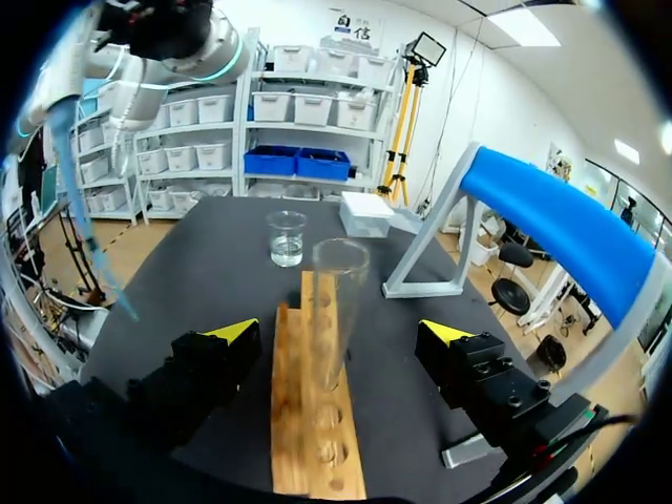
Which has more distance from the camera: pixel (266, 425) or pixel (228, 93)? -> pixel (228, 93)
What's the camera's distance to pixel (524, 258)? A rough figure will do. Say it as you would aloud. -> one hundred eight centimetres
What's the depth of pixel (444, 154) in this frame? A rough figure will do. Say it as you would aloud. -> two hundred twenty-five centimetres
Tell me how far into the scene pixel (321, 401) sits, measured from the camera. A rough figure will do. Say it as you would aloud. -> thirteen centimetres
